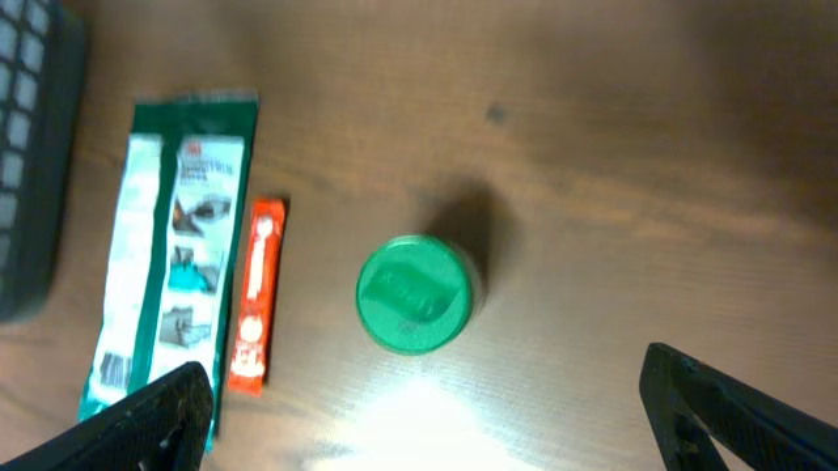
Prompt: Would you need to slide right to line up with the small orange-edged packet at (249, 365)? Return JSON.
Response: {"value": false}

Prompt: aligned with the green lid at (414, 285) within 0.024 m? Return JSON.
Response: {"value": false}

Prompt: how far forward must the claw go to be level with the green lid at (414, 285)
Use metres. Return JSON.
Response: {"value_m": 0.131}

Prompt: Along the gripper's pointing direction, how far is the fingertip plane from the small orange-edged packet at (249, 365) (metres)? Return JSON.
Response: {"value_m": 0.193}

